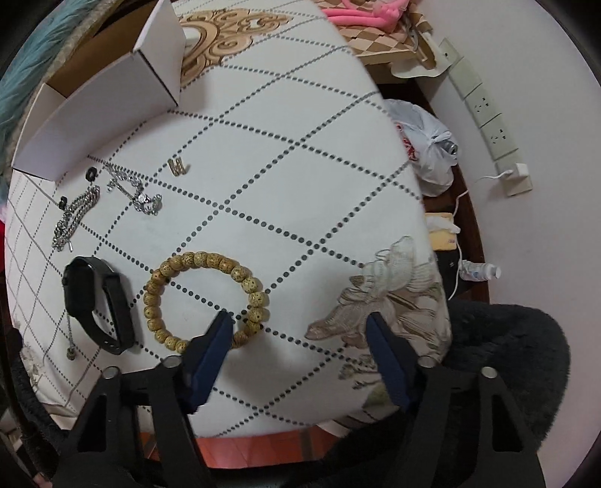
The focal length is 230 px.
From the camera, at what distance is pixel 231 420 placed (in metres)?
0.131

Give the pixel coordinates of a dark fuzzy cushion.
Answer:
(507, 357)

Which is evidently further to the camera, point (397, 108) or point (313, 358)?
point (397, 108)

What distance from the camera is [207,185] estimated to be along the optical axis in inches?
5.42

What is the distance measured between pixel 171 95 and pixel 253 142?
0.269 feet

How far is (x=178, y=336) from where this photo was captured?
0.438 feet

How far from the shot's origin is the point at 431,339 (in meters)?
0.135

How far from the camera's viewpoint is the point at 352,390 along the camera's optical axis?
5.22 inches

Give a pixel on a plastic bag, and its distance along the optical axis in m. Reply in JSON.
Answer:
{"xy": [428, 143], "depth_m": 0.416}

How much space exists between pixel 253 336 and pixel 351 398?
0.258 ft

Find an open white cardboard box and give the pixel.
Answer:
[94, 109]

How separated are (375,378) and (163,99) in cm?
25.5

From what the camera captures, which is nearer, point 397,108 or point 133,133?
point 133,133

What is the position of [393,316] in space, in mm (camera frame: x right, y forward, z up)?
(61, 136, -39)

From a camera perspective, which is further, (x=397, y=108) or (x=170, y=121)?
(x=397, y=108)

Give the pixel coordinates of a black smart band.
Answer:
(98,300)

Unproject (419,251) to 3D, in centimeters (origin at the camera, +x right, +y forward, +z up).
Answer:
(7.9, 13.6, 0.3)

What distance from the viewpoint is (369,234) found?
0.137 m

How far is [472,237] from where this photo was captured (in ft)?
1.740

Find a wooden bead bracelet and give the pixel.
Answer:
(210,259)

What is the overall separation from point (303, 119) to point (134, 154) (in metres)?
0.136

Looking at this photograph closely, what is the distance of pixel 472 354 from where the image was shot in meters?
0.122

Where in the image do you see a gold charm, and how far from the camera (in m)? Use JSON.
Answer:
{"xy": [178, 165], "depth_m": 0.138}
